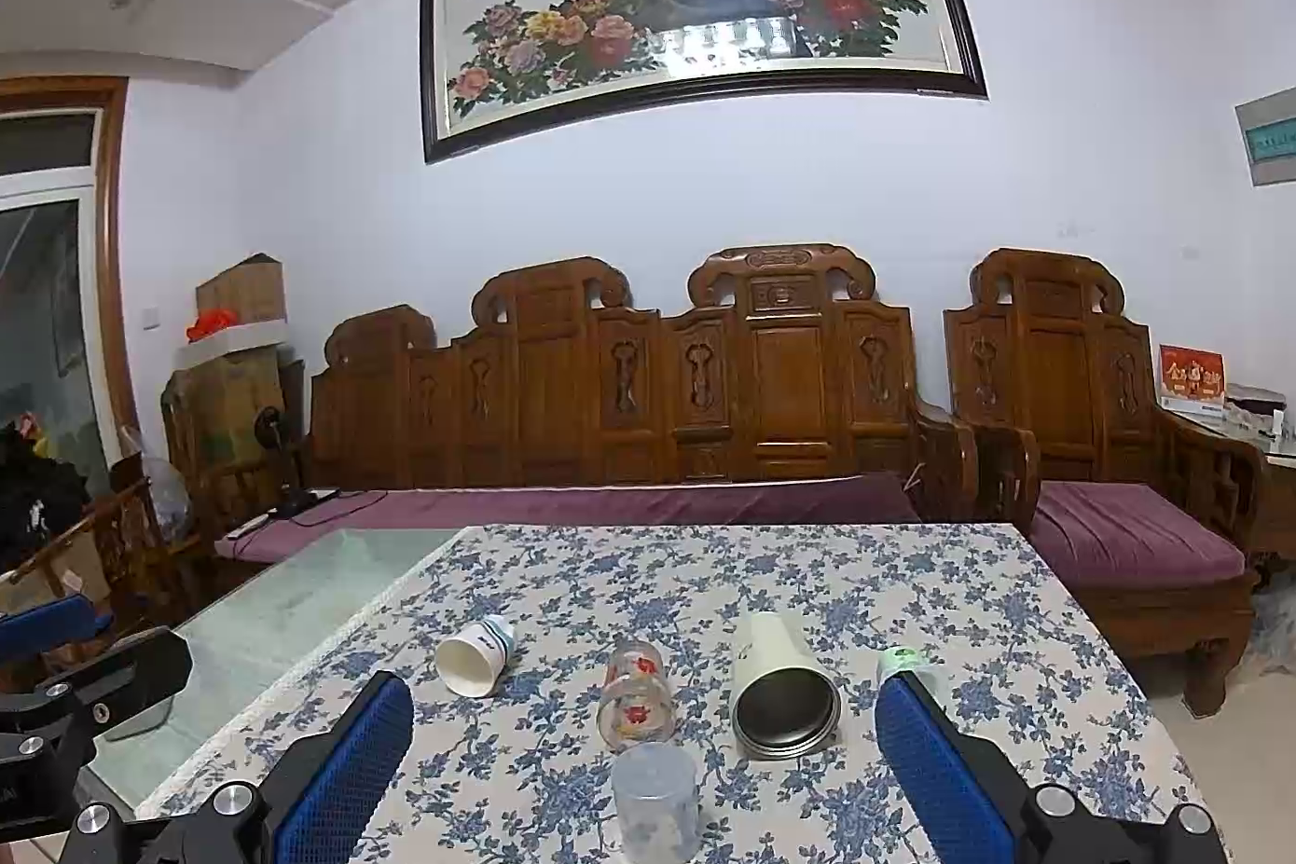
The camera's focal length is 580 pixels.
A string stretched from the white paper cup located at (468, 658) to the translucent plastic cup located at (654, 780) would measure 29.0 cm.
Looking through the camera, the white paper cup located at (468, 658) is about 56.2 cm away.
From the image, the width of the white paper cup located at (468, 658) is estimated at 6.6 cm.
